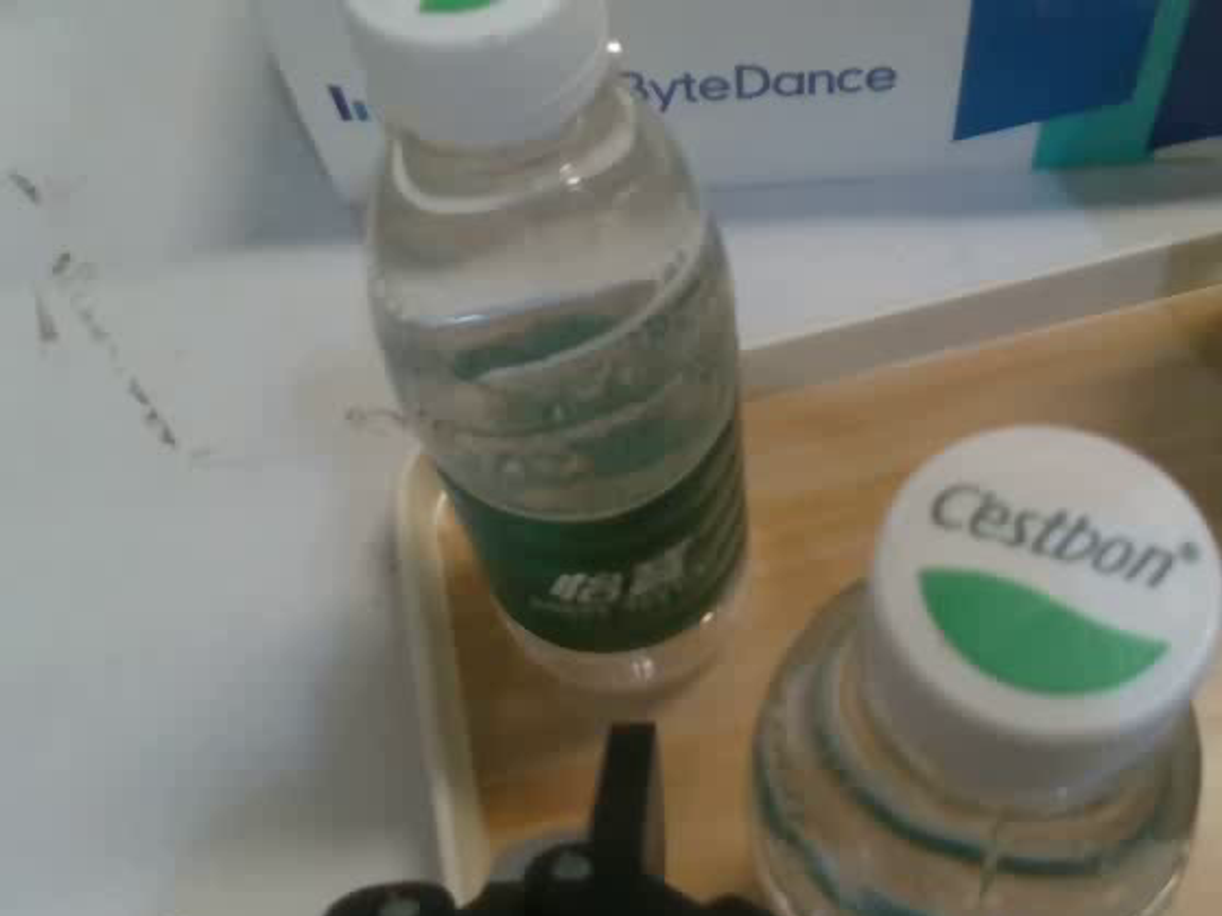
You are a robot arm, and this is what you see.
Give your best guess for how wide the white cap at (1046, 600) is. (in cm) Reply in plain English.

The breadth of the white cap at (1046, 600) is about 2.9 cm.

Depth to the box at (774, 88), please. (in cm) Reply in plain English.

The camera is separated from the box at (774, 88) by 35.9 cm.

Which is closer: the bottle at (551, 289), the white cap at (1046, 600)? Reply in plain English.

In this photo, of the bottle at (551, 289) and the white cap at (1046, 600), the one closer to the camera is the white cap.

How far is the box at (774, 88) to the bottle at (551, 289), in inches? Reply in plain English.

Measured in 3D, the distance from the box at (774, 88) to the bottle at (551, 289) is 7.6 in.

